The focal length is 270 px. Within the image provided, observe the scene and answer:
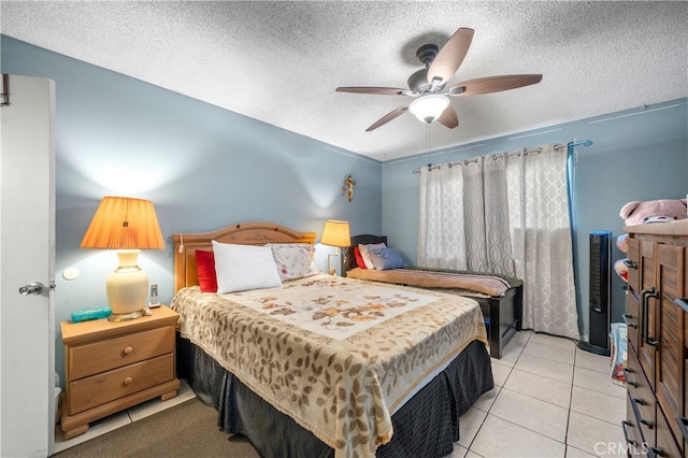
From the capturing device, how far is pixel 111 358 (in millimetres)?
1697

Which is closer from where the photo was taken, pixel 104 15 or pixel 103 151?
pixel 104 15

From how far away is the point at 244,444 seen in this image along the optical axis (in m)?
1.56

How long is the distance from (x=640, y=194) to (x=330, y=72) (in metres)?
3.25

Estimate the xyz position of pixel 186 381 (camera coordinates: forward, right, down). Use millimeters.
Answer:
(2193, -1273, 1230)

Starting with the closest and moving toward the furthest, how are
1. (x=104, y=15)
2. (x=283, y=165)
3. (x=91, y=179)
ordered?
1. (x=104, y=15)
2. (x=91, y=179)
3. (x=283, y=165)

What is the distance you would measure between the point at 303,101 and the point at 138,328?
225 cm

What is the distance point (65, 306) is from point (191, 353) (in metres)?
0.90

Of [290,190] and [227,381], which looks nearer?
[227,381]

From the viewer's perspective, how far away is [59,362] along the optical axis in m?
1.90

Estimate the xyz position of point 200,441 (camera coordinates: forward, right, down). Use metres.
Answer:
(1.58, -0.83, 1.23)

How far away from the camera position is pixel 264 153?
3090mm

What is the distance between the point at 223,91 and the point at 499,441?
3263mm

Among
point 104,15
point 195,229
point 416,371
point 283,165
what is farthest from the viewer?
point 283,165

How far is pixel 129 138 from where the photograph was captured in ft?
7.16

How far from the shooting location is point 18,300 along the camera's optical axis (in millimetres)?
1412

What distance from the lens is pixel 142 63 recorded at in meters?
2.02

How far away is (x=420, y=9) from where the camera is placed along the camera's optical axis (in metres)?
1.50

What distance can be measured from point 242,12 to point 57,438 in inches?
106

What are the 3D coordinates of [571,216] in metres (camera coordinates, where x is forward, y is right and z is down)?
(3.07, 2.57, -0.14)

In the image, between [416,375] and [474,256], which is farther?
[474,256]

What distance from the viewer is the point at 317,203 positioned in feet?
12.1

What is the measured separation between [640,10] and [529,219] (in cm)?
217
